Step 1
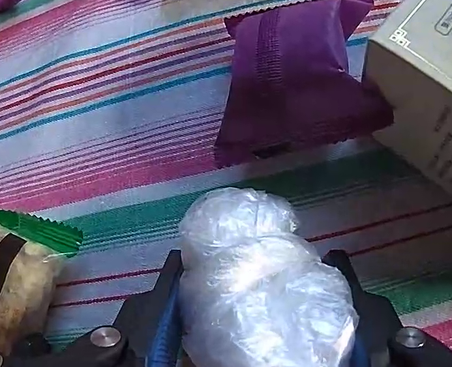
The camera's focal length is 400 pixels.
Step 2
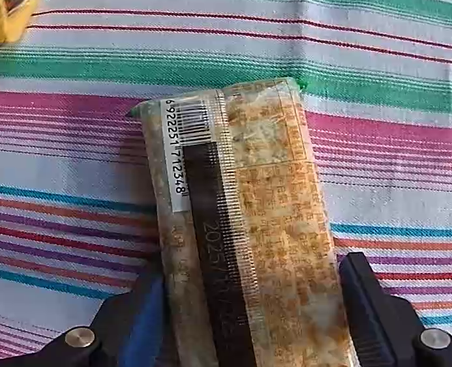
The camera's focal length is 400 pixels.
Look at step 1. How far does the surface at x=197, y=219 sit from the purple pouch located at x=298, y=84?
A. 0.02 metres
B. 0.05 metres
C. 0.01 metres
B
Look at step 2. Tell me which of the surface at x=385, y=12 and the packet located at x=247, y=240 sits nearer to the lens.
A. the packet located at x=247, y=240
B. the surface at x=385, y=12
A
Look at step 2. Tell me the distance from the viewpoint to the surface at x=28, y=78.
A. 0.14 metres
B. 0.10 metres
A
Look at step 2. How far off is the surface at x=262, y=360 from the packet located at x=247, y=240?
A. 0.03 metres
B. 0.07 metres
A
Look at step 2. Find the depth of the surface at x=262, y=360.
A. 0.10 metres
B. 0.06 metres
A
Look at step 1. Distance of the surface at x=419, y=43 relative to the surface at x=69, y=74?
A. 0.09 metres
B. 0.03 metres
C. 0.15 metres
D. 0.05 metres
C
